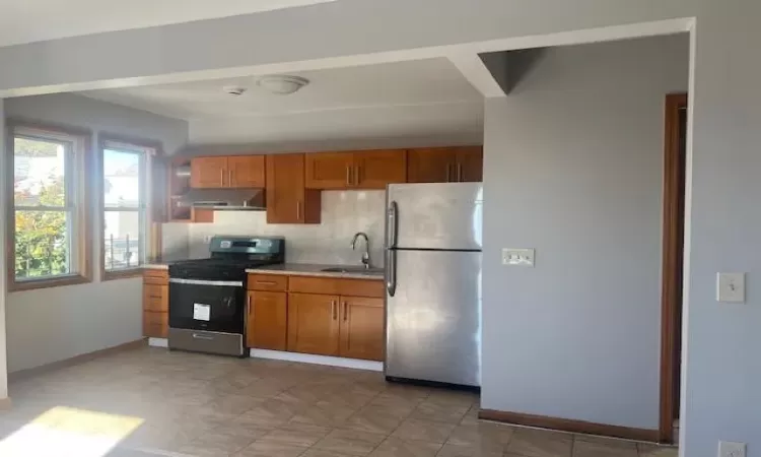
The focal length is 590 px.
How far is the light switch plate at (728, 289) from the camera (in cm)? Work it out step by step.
Edge pixels: (730, 272), (730, 302)
Actual span ≈ 11.2 cm
Span in pixels = 302 - 272 = 30 px
Depth = focal length * actual span / span in pixels = 590 * 11.2 / 30 = 220.3 cm
